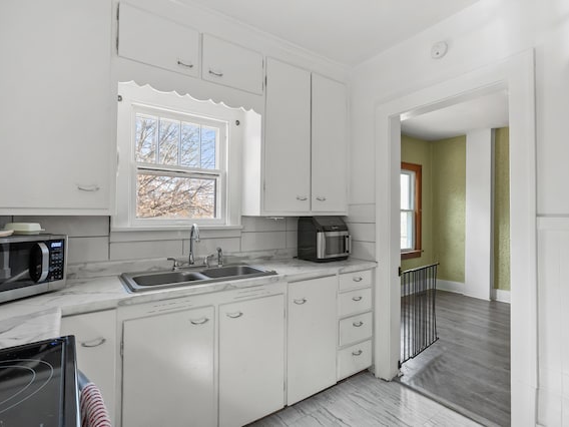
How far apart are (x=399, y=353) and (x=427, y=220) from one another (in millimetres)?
3427

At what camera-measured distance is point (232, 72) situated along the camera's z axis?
6.86 ft

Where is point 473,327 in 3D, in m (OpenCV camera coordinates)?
(2.20, 1.33, 3.57)

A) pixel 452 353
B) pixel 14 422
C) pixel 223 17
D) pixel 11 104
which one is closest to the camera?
pixel 14 422

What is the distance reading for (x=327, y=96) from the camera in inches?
103

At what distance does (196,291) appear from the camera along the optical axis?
5.30 feet

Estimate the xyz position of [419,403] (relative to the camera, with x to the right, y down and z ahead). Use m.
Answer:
(0.94, 1.32, 2.13)

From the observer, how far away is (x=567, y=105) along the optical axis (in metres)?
1.58

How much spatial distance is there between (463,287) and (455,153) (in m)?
2.20

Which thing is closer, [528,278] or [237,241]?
[528,278]

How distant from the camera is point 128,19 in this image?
5.58 feet

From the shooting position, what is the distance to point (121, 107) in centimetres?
203

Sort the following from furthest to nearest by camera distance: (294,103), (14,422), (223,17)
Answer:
(294,103), (223,17), (14,422)

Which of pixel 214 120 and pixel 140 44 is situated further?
pixel 214 120

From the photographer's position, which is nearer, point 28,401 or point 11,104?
point 28,401

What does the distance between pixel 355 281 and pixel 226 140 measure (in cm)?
153

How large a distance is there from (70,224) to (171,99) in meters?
1.08

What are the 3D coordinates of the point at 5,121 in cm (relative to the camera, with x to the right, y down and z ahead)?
(-131, -43, 139)

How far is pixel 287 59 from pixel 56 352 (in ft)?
7.62

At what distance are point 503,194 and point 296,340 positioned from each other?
13.9 feet

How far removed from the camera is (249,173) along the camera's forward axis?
2419 millimetres

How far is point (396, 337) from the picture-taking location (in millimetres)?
2493

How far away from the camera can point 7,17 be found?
139cm
